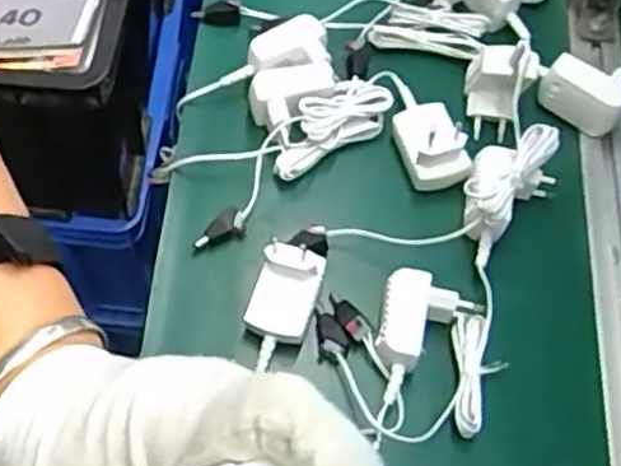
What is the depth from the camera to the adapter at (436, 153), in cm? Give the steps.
Opposite edges: (415, 103), (447, 188)
Physical span parallel to the image plane ≈ 6.5 cm
Apparent span = √((447 − 415)² + (188 − 103)²) = 91 px
Focal length ≈ 770 px
Depth = focal length × physical span ÷ apparent span = 770 × 6.5 ÷ 91 = 55.0 cm
